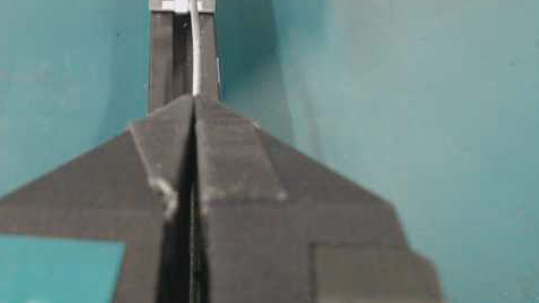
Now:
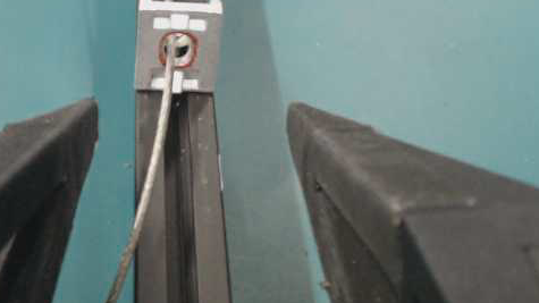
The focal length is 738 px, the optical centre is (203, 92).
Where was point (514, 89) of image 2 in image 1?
[486, 26]
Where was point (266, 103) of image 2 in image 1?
[265, 39]
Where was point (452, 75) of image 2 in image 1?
[431, 16]
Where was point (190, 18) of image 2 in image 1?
out of view
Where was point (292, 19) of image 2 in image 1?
out of view
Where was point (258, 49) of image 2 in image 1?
out of view
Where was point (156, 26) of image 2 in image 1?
out of view
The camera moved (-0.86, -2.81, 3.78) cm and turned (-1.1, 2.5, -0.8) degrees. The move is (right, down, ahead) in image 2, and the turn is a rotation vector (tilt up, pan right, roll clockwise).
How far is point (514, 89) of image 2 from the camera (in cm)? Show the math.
Match in image 1: (486, 26)
Lens distortion: small
Without the rotation = (486, 26) rotated by (1.1, -2.5, 0.8) degrees = (451, 17)
Disparity in y = 17 - 89 = -72 px
Pixels from centre = 17 - 92 = -75 px
Depth = (focal length * move down - pixels from centre * move ahead) / disparity = (738 * (-2.81) - (-75) * 3.78) / (-72) = (-2073.78 - (-283.5)) / (-72) = -1790.28 / (-72) = 24.9 cm
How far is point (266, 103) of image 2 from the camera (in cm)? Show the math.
Match in image 1: (265, 39)
Lens distortion: small
Without the rotation = (265, 39) rotated by (1.1, -2.5, 0.8) degrees = (234, 26)
Disparity in y = 26 - 103 = -77 px
Pixels from centre = 26 - 92 = -66 px
Depth = (focal length * move down - pixels from centre * move ahead) / disparity = (738 * (-2.81) - (-66) * 3.78) / (-77) = (-2073.78 - (-249.48)) / (-77) = -1824.3 / (-77) = 23.7 cm
